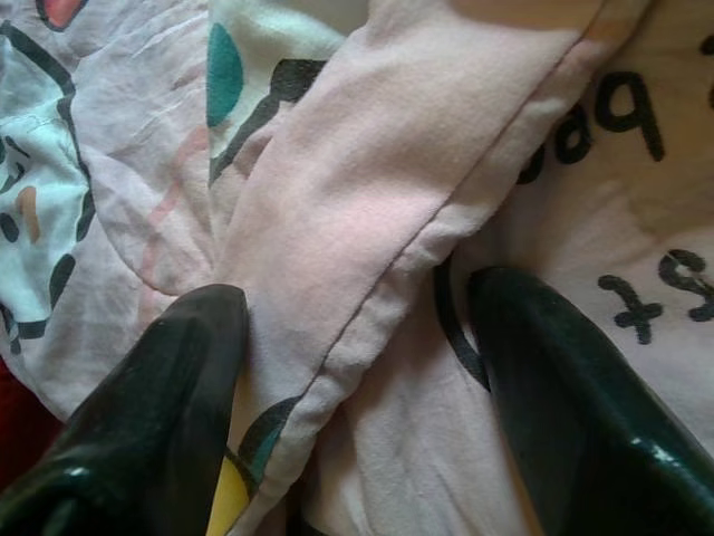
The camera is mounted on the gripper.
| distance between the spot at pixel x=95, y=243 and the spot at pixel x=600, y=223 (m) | 0.178 |
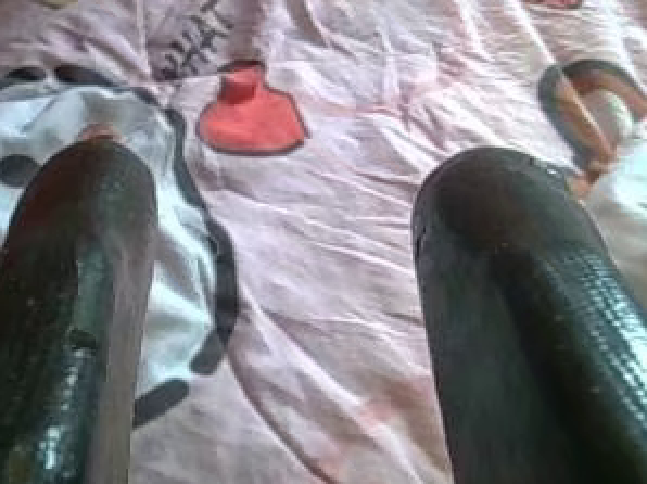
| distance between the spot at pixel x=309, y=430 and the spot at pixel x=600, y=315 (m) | 0.285 |
